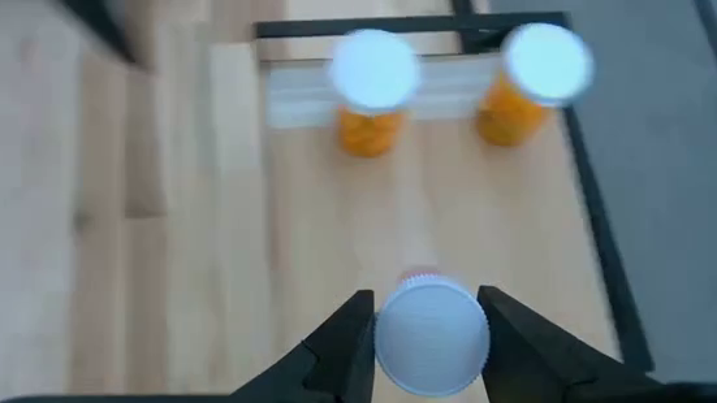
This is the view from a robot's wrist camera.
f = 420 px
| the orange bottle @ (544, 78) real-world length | 3.0 inches |
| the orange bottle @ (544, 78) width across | 1.6 inches |
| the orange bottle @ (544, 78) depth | 8.5 inches |
